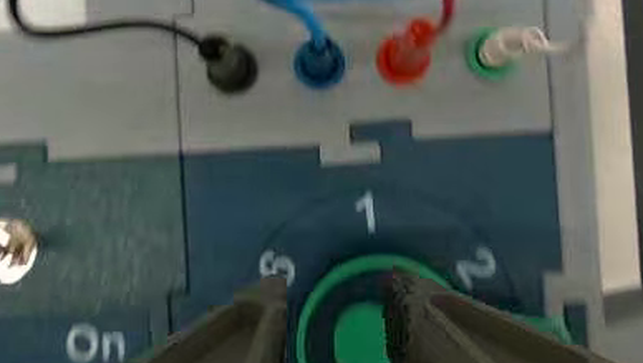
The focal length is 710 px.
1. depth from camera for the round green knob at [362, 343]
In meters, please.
0.17 m
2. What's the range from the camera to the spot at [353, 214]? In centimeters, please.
19 cm
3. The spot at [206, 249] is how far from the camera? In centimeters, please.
19 cm
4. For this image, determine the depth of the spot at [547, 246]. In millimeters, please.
194 mm
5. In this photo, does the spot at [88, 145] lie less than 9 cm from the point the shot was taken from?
No
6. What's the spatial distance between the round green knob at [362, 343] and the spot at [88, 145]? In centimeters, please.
9 cm
